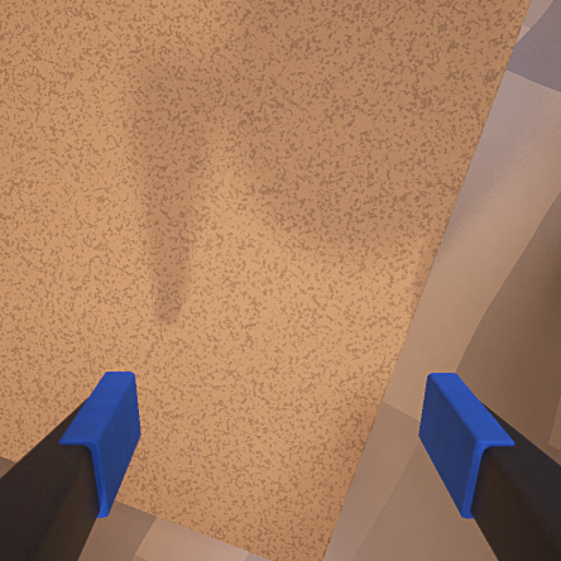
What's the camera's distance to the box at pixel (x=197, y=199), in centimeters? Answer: 14.3cm.
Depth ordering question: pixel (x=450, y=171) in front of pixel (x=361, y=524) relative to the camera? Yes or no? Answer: Yes.
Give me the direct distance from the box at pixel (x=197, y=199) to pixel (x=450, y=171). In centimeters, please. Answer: 8.1cm.
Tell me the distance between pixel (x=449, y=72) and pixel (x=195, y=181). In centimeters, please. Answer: 8.6cm.
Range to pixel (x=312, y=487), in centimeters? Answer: 14.5cm.
